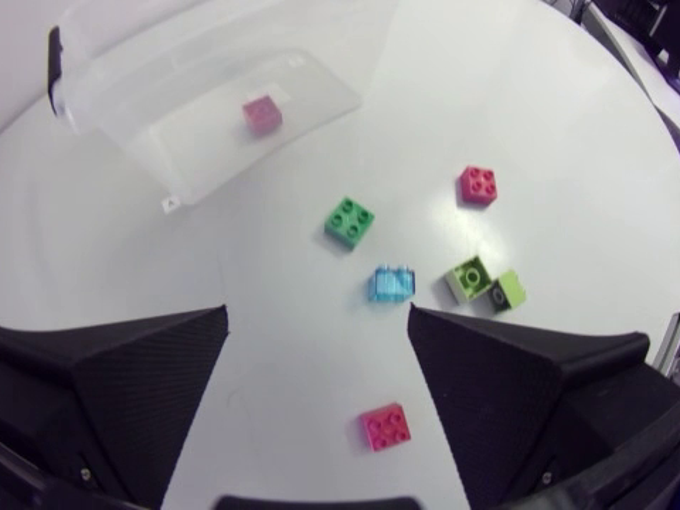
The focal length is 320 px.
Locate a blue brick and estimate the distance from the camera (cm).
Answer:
[393,284], 24.5 cm

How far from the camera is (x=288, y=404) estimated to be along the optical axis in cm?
24.1

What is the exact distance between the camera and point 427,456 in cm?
23.3

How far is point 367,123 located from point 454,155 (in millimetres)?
100

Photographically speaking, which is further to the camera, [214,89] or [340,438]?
[340,438]

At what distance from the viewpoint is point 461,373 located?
0.248ft

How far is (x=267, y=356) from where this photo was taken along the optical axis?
25.1cm

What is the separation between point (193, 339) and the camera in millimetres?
79

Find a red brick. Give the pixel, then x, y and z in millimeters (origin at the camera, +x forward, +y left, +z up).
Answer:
(383, 424), at (221, -35, -130)

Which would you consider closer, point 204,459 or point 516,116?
point 204,459

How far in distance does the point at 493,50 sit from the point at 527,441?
21.36 inches

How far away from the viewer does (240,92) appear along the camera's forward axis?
19.6cm

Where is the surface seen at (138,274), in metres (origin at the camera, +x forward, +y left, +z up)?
(0.260, 0.190, -0.021)

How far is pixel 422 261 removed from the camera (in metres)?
0.284

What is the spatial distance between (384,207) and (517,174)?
0.172 metres

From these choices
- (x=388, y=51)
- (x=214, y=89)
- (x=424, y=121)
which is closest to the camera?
(x=214, y=89)

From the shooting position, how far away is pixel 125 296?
0.253 meters

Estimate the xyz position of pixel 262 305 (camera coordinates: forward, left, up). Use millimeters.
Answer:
(263, 64, -43)

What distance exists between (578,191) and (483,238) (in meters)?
0.181

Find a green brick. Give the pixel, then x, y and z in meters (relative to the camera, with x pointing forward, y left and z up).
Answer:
(352, 220), at (0.270, -0.010, 0.029)
